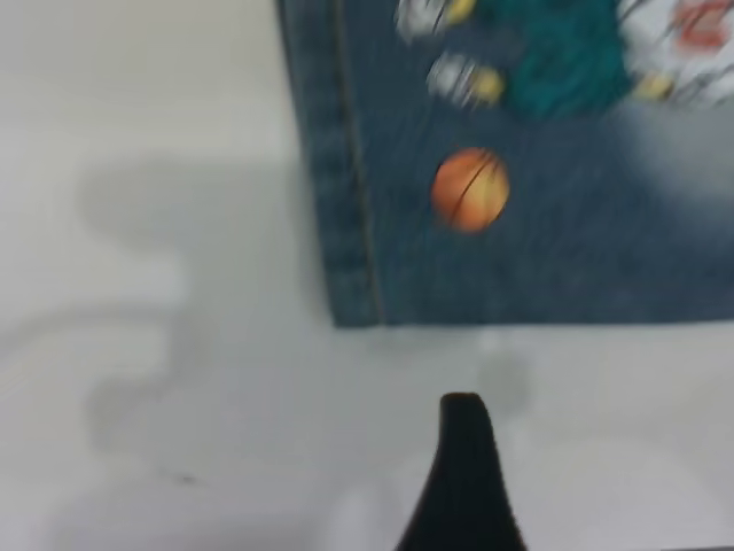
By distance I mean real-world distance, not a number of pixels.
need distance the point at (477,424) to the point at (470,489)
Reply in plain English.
0.025 m

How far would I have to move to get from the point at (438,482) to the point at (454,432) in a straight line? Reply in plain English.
It's about 0.015 m.

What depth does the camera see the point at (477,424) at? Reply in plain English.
Around 0.118 m.

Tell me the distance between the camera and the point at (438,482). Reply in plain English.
About 0.097 m.

